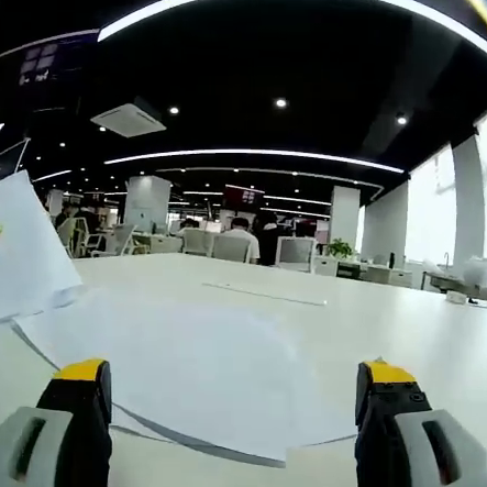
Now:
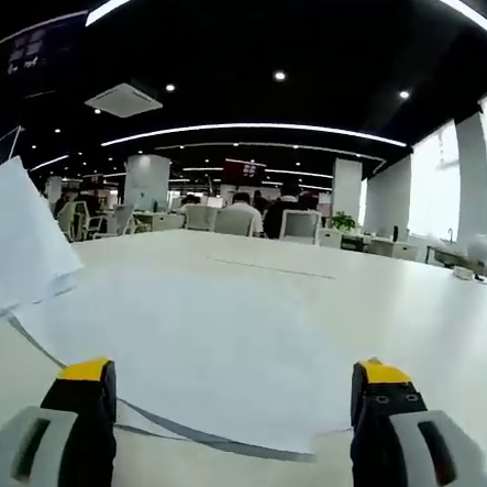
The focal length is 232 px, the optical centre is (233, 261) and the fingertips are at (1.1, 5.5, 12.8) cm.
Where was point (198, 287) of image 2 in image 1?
[195, 310]
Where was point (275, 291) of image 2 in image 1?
[268, 316]
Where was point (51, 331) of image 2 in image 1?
[51, 340]
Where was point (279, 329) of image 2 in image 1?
[270, 351]
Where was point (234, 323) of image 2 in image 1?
[227, 344]
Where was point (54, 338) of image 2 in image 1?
[54, 346]
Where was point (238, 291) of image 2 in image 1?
[232, 315]
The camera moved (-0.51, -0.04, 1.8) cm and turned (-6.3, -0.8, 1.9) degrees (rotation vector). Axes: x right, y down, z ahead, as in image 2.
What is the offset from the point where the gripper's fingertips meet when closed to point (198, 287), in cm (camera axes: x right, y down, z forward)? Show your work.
Match in image 1: (195, 310)
Lens distortion: small
Corrected for the turn = (195, 310) rotated by (6.3, 0.8, -1.9) degrees = (200, 285)
Shift in x = 200 - 198 = 2 px, too small to triangulate
Depth by eye ≈ 34.7 cm
Right of the camera = (x - centre x) · depth / focal length = (198 - 233) · 34.7 / 232 = -5.2 cm
Down from the camera = (y - centre y) · depth / focal length = (287 - 261) · 34.7 / 232 = 3.9 cm
From the fingertips = (right, down, depth) - fingertips = (-5.2, 3.9, 34.7) - (1.1, 5.5, 12.8) = (-6.3, -1.6, 21.9) cm
If I closed now, would that point be between the fingertips? no
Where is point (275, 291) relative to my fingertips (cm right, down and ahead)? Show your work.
Match in image 1: (268, 316)
Lens distortion: small
Corrected for the turn = (268, 316) rotated by (6.3, 0.8, -1.9) degrees = (272, 289)
Shift in x = 272 - 275 = -3 px, too small to triangulate
Depth by eye ≈ 35.8 cm
Right of the camera ≈ 6.6 cm
Down from the camera ≈ 4.8 cm
From the fingertips = (right, down, depth) - fingertips = (6.6, 4.8, 35.8) - (1.1, 5.5, 12.8) = (5.5, -0.7, 23.0) cm
If I closed now, would that point be between the fingertips? no
